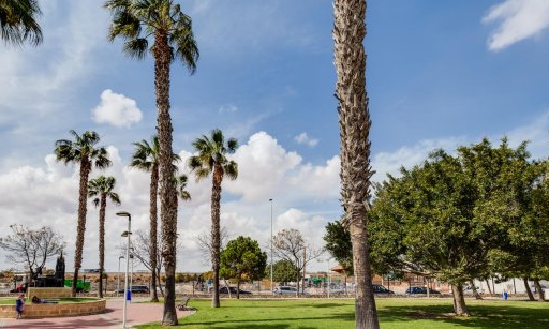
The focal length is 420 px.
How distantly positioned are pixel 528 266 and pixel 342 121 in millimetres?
15272

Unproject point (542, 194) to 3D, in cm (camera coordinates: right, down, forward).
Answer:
(1161, 131, 1859)

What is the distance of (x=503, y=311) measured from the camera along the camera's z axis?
28.0m

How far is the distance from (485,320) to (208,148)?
21.8 meters

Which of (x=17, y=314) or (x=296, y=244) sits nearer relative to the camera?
(x=17, y=314)

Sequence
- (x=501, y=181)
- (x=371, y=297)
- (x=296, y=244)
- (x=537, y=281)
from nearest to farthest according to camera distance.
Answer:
(x=371, y=297) → (x=501, y=181) → (x=537, y=281) → (x=296, y=244)

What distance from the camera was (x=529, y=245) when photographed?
18788 millimetres

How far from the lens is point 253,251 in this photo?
45.8m

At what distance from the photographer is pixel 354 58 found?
33.9ft

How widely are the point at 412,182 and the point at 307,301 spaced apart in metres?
22.1

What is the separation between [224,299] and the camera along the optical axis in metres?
43.4

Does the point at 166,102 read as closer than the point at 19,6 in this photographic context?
No

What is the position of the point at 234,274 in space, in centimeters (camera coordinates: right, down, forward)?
(-437, 1196, 4536)

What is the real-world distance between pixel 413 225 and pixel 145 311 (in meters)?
18.1

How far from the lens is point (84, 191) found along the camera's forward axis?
127 feet

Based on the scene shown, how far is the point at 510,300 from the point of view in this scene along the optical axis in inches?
1698

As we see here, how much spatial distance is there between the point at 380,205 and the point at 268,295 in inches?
1285

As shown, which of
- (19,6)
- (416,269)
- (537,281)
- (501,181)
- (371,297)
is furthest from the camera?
(537,281)

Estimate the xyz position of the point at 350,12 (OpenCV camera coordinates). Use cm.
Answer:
(185, -373, 1042)

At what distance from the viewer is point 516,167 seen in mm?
19336

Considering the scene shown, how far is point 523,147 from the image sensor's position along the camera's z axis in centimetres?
2117

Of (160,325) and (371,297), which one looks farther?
(160,325)

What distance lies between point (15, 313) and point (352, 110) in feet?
72.8
